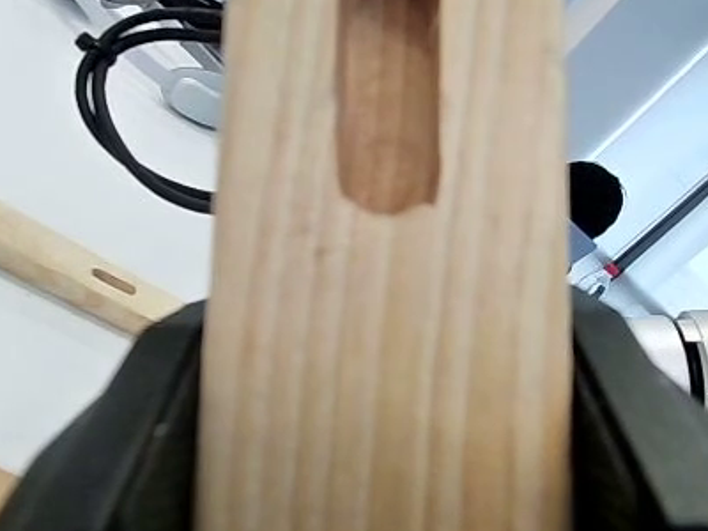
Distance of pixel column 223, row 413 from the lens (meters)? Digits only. 0.063
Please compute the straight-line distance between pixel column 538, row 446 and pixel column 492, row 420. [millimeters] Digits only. 6
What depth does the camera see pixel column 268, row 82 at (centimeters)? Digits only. 6.8
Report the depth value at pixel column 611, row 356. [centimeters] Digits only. 6.3
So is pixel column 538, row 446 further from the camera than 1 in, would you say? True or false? true
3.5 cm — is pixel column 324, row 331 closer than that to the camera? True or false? false
